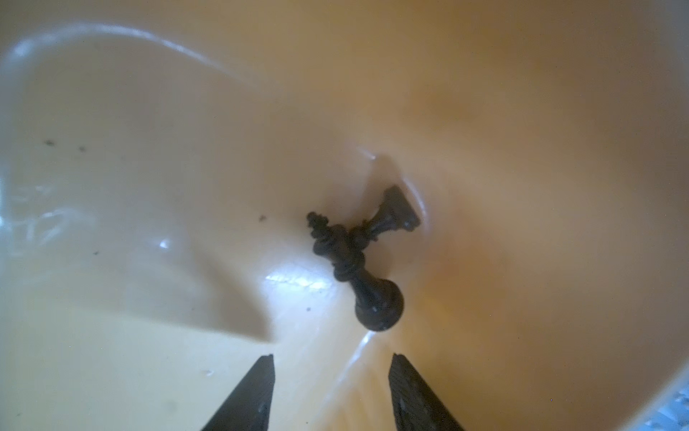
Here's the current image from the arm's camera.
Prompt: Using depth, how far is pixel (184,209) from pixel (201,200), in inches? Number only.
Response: 0.2

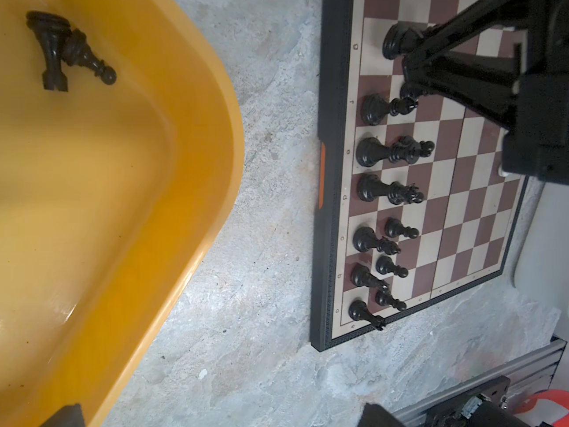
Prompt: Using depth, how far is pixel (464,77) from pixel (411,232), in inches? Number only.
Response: 4.3

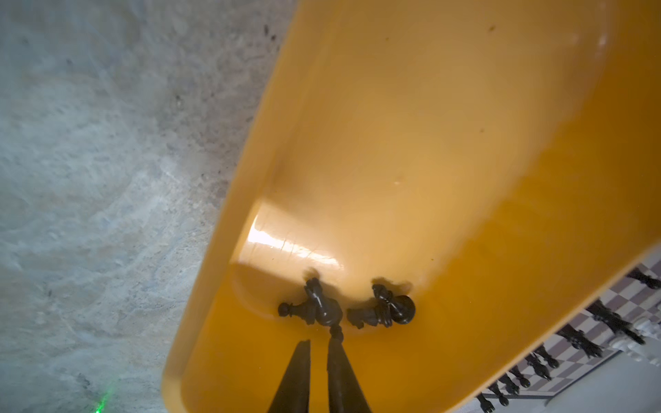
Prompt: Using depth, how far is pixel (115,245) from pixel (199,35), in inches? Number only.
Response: 3.9

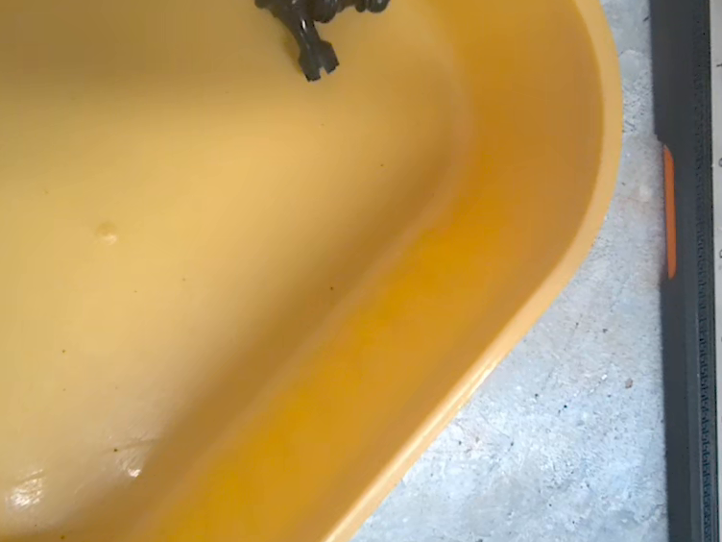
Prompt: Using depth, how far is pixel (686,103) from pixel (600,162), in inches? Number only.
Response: 3.5

